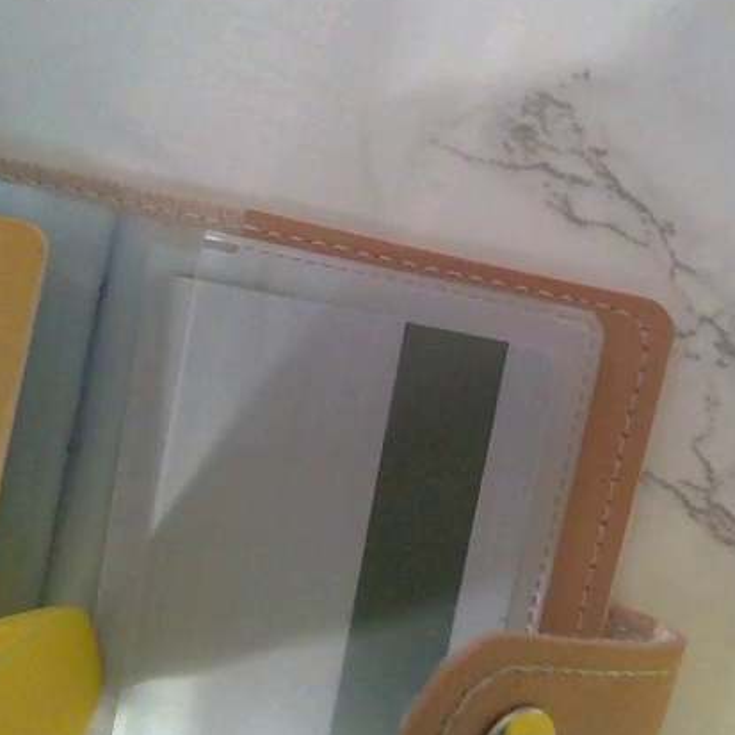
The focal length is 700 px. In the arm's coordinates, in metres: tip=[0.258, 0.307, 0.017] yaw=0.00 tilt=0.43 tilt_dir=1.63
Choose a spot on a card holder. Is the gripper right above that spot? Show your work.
Card holder: at (339, 513)
Going straight down, the gripper lands at: (443, 648)
Error right in the picture ≈ -0.012 m
Error up in the picture ≈ 0.019 m
Picture right, in the arm's axes = (cos(yaw), sin(yaw)) = (cos(0.00), sin(0.00)) = (1.000, 0.000)
Picture up, in the arm's axes = (-sin(yaw), cos(yaw)) = (0.000, 1.000)
Move = error right * picture right + error up * picture up = -0.012 * (1.000, 0.000) + 0.019 * (0.000, 1.000) = (-0.012, 0.019) m
Target = tip + move = (0.258, 0.307) + (-0.012, 0.019) = (0.246, 0.326) m
Length of the move = sqrt((-0.012)^2 + 0.019^2) = 0.022 m
Lined up (within 0.02 m)? 0.022 >= 0.02, so no
